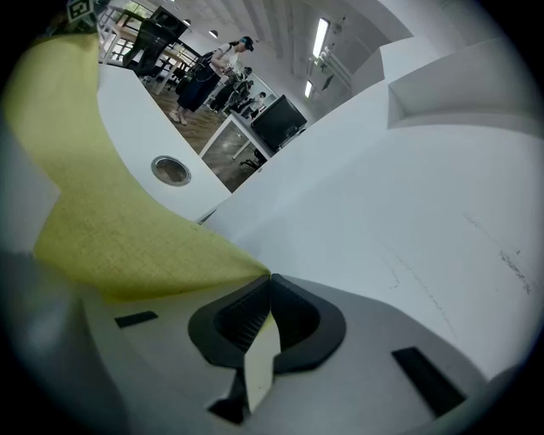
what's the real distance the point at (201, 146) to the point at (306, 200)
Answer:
202.8 centimeters
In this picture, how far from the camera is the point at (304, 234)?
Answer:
30.9 centimeters
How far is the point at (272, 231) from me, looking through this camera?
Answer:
46.0 centimeters
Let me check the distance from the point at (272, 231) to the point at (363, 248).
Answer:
32.2 centimeters
